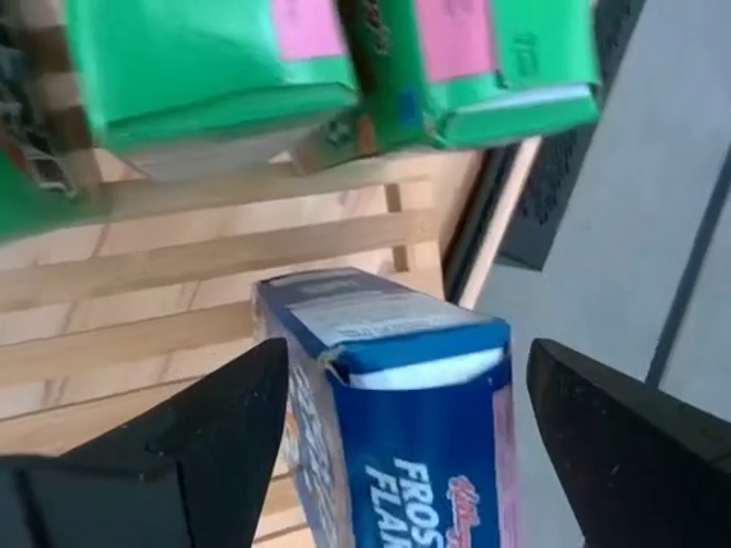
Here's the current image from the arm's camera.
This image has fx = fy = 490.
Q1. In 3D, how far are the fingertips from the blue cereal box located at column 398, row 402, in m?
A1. Roughly 0.022 metres.

